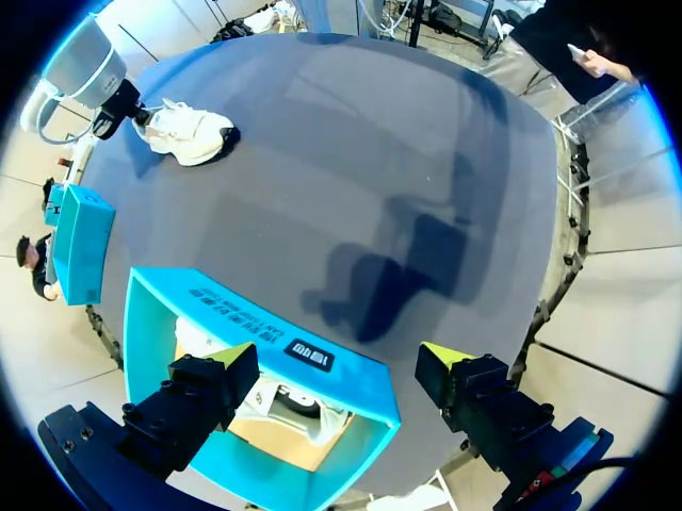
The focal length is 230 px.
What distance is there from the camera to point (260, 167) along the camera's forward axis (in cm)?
34.2

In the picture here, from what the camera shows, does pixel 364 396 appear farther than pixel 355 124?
No

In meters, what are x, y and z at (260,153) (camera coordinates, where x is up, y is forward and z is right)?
(0.186, 0.344, -0.137)

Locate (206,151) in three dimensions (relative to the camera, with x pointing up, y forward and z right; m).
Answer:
(0.193, 0.315, -0.236)

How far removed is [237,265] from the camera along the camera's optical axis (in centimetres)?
33.7

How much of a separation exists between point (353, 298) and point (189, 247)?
30.8 centimetres

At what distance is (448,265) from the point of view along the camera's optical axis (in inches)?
12.07

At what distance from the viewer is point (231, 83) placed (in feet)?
1.20

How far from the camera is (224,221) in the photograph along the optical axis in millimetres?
344

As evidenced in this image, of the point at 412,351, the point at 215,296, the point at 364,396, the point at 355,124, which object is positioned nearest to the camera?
the point at 364,396

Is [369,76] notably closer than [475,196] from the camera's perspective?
No

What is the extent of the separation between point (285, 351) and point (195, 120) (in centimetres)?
40.1

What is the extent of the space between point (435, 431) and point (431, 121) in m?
0.55

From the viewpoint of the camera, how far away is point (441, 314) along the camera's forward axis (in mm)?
304

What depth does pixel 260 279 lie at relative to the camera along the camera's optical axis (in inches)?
13.07

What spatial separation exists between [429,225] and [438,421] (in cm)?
33.7

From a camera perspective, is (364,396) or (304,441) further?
(304,441)

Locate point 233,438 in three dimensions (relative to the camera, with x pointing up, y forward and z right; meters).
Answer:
(-0.355, 0.308, -0.210)

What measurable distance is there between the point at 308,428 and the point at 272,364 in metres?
0.11

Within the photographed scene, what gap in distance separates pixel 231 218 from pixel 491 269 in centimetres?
43.2

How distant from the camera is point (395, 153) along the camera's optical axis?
0.32 metres

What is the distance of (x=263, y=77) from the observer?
1.169ft

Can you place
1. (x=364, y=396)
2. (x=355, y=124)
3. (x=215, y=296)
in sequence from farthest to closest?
(x=355, y=124), (x=215, y=296), (x=364, y=396)
